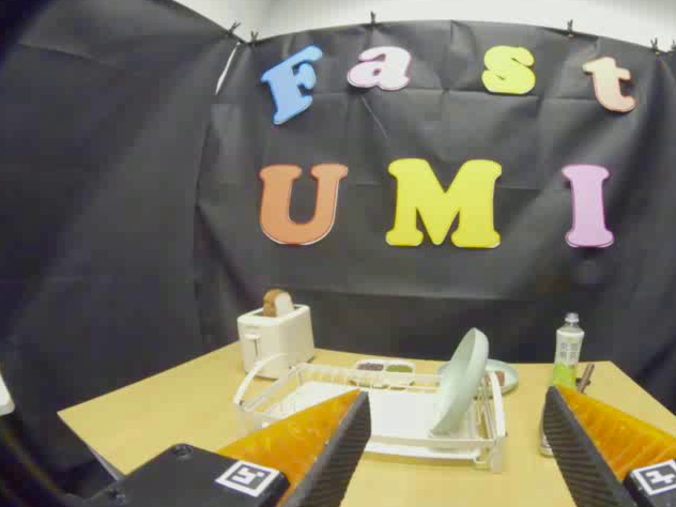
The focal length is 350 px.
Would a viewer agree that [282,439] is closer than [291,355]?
Yes

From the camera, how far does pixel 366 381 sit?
701 mm

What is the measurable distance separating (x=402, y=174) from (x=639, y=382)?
110.9 centimetres

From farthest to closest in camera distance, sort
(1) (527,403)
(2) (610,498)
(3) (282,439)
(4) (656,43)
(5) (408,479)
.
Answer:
(4) (656,43) → (1) (527,403) → (5) (408,479) → (3) (282,439) → (2) (610,498)

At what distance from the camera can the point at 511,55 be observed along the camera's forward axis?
0.91 m

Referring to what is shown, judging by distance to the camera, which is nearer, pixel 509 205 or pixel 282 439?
pixel 282 439

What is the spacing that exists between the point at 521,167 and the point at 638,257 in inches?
19.76

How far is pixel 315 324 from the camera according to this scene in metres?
1.10

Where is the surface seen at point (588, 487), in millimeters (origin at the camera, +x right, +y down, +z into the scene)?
(64, 83, 58)

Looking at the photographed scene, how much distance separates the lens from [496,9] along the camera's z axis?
942 millimetres

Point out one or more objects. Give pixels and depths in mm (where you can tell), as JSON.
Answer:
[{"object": "dish", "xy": [501, 374]}, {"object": "plate", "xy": [459, 382]}, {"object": "bottle", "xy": [567, 350], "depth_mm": 558}, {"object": "toaster", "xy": [274, 338], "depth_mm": 750}, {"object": "rack", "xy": [381, 409], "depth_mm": 569}]

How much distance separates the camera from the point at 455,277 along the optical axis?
0.96 metres

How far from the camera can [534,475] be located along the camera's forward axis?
306 mm

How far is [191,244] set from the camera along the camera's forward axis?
47.39 inches

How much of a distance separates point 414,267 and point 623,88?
1066 mm

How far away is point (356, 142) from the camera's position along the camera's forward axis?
1074 mm

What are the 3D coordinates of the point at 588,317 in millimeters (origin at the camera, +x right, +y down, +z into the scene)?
(729, 226, 810)

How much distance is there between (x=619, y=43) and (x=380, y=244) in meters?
1.33
